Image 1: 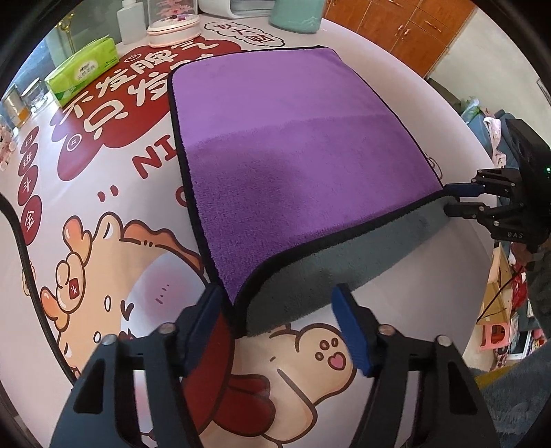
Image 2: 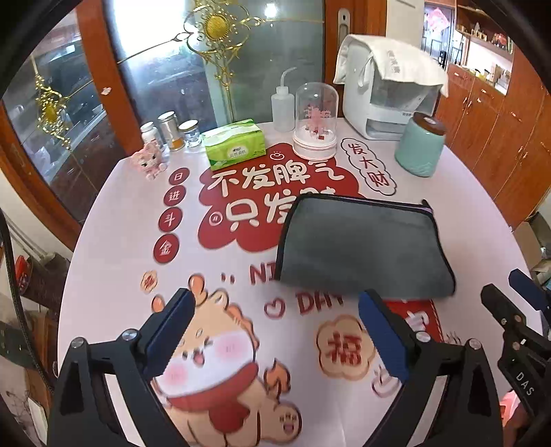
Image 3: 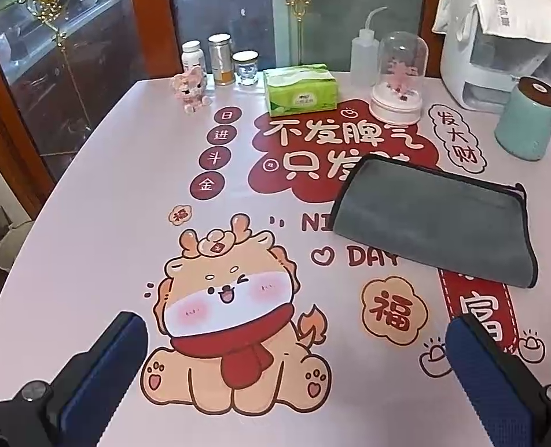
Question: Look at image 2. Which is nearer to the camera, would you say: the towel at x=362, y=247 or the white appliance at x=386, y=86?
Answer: the towel

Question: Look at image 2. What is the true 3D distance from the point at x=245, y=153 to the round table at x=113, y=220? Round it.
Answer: around 35 centimetres

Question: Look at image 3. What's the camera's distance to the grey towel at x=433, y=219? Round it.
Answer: around 46 centimetres

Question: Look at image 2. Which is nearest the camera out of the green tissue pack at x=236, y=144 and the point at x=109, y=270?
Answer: the point at x=109, y=270

